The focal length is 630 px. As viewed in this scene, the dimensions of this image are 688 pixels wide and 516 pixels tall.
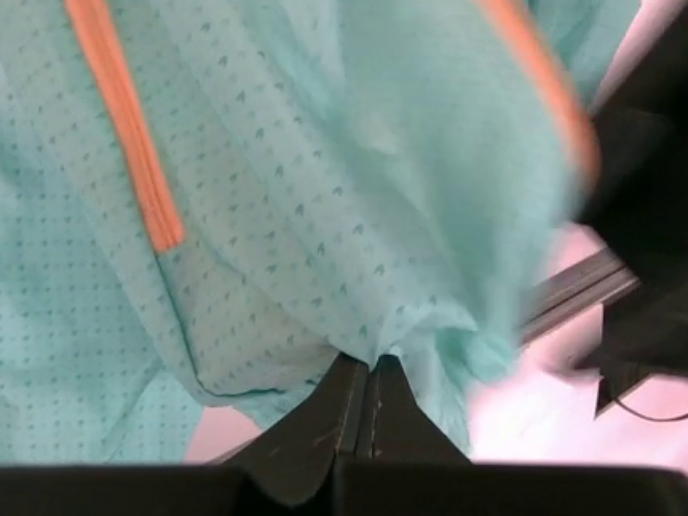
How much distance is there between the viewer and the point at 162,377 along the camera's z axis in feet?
0.95

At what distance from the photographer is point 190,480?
3.5 centimetres

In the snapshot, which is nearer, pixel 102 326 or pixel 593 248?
pixel 102 326

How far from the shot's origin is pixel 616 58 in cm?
45.8

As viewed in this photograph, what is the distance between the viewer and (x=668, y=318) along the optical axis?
0.569 feet

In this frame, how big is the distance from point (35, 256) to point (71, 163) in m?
0.06

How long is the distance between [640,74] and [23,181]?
23.3 centimetres

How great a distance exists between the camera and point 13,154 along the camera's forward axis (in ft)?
0.84

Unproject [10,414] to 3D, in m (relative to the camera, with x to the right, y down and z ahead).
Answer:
(-0.138, 0.065, 0.268)

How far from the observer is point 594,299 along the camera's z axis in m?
0.52

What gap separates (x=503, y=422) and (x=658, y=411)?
264mm

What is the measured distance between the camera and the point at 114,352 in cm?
28.3

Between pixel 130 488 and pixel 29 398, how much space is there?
267mm

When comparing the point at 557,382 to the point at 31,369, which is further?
the point at 557,382

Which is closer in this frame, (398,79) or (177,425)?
(398,79)

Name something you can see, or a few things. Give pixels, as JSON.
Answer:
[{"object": "jacket", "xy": [334, 190]}]

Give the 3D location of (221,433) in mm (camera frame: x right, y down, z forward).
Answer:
(-64, 92, 328)

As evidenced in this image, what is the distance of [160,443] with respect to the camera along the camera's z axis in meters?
0.29
